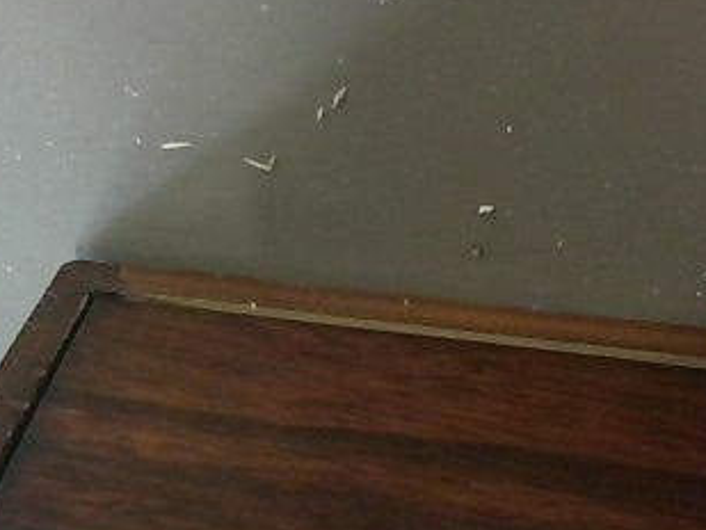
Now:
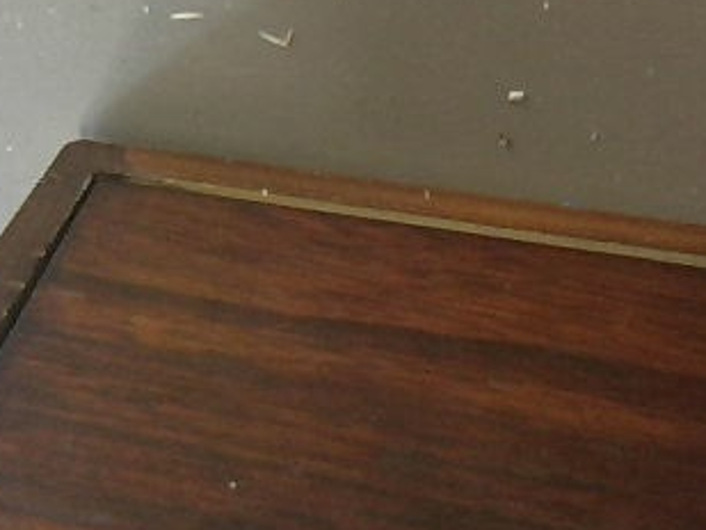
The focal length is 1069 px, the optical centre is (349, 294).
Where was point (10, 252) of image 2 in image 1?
[13, 372]
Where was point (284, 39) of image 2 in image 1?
[267, 165]
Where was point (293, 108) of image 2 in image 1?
[277, 226]
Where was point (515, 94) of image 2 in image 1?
[485, 208]
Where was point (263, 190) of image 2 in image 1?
[251, 303]
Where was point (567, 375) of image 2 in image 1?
[544, 474]
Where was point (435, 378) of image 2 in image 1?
[419, 481]
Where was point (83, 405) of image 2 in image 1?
[87, 520]
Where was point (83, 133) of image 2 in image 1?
[79, 254]
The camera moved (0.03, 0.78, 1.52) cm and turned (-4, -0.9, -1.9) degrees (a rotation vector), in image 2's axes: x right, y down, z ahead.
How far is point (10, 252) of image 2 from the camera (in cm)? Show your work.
Same point in image 1: (13, 372)
Lens distortion: small
With the camera's turn undone = (13, 372) rotated by (4, 0.9, 1.9) degrees = (31, 286)
Parallax in y = 286 - 252 = 34 px
Pixels from centre = 286 - 294 = -8 px
Depth = (focal length * move down - pixels from centre * move ahead) / parallax = (1069 * 0.78 - (-8) * 1.52) / 34 = (833.82 - (-12.16)) / 34 = 845.98 / 34 = 24.9 cm
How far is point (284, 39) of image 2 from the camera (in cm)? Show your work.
Same point in image 1: (267, 165)
Lens distortion: small
With the camera's turn undone = (267, 165) rotated by (4, 0.9, 1.9) degrees = (289, 86)
Parallax in y = 86 - 39 = 47 px
Pixels from centre = 86 - 294 = -208 px
Depth = (focal length * move down - pixels from centre * move ahead) / parallax = (1069 * 0.78 - (-208) * 1.52) / 47 = (833.82 - (-316.16)) / 47 = 1149.98 / 47 = 24.5 cm
